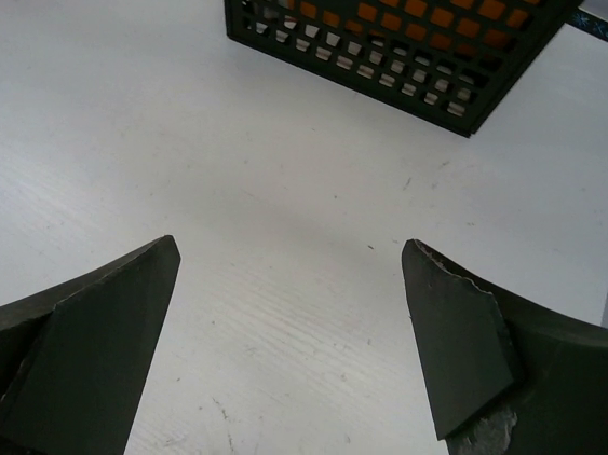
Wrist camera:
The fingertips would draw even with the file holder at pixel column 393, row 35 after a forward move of 23.4 cm.
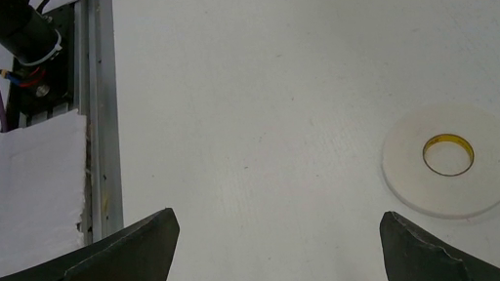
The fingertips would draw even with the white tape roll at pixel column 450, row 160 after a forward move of 13.8 cm.
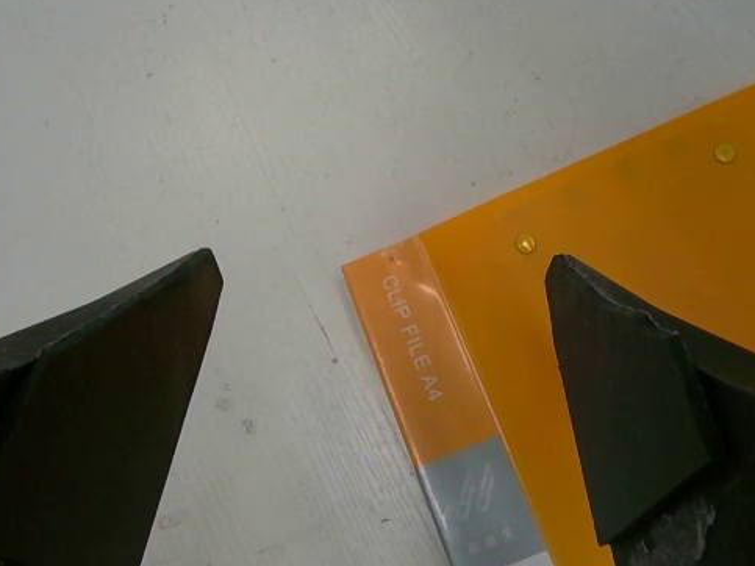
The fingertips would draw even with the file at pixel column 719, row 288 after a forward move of 4.0 cm.
